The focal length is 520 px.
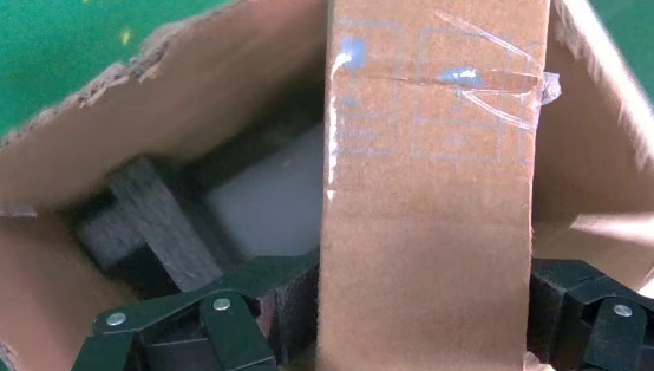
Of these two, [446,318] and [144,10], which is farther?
[144,10]

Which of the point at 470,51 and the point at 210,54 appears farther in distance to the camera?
the point at 210,54

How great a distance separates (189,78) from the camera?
0.37m

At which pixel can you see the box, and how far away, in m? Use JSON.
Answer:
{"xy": [429, 200], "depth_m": 0.119}

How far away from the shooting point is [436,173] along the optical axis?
0.12 metres

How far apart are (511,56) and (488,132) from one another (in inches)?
0.73

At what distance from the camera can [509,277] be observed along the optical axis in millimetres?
118

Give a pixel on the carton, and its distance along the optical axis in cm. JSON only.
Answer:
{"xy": [176, 82], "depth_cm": 36.7}

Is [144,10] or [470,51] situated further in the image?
[144,10]

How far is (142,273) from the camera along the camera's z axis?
0.51 meters

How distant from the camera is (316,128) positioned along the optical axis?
1.803ft

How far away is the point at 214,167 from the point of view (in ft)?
1.79

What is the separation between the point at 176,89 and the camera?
0.38m

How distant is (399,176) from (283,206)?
16.97 inches

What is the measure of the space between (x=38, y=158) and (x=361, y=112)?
1.070ft

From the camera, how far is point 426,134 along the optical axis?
0.390 ft

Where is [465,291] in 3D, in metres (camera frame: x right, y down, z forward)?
(0.033, 0.025, 0.119)

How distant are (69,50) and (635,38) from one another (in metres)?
0.57

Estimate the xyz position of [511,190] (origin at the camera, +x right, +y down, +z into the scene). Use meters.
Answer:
(0.044, 0.001, 0.118)
